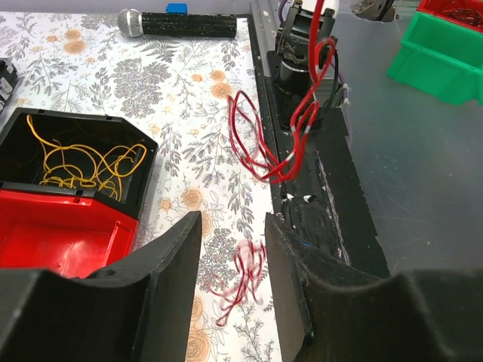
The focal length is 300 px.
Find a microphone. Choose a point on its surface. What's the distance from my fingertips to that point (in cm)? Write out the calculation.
Where the fingertips would meet: pixel (232, 219), depth ≈ 14.9 cm
Microphone: pixel (134, 23), depth ≈ 55.8 cm
Forward = object depth − fingertip depth = 55.8 − 14.9 = 40.9 cm
Right of the fingertips ≈ -19.1 cm
Down from the fingertips ≈ -32.4 cm
Distance = √(forward² + right² + down²) = √(40.9² + (-19.1)² + (-32.4)²) = 55.6 cm
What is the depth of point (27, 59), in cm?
54.0
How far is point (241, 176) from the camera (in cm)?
44.4
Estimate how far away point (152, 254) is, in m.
0.090
